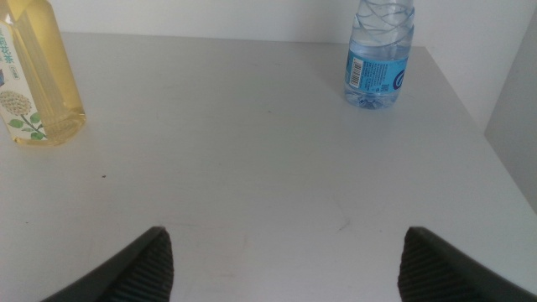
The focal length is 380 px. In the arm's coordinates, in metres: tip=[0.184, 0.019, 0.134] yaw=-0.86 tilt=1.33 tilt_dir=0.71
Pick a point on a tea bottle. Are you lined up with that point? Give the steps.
Tea bottle: pixel (38, 80)
Spot straight below the gripper: below the picture
Offset right in the picture ~ -0.214 m
Offset up in the picture ~ 0.240 m
Picture right, in the arm's axes = (cos(yaw), sin(yaw)) = (cos(-0.86), sin(-0.86)) = (0.652, -0.758)
Picture up, in the arm's axes = (-sin(yaw), cos(yaw)) = (0.758, 0.652)
Move = offset right * picture right + offset up * picture up = -0.214 * (0.652, -0.758) + 0.240 * (0.758, 0.652) = (0.042, 0.319) m
New position = tip + move = (0.184, 0.019) + (0.042, 0.319) = (0.226, 0.338) m
Length of the move = sqrt(0.042**2 + 0.319**2) = 0.322 m
Lined up (within 0.02 m)? 0.322 >= 0.02, so no
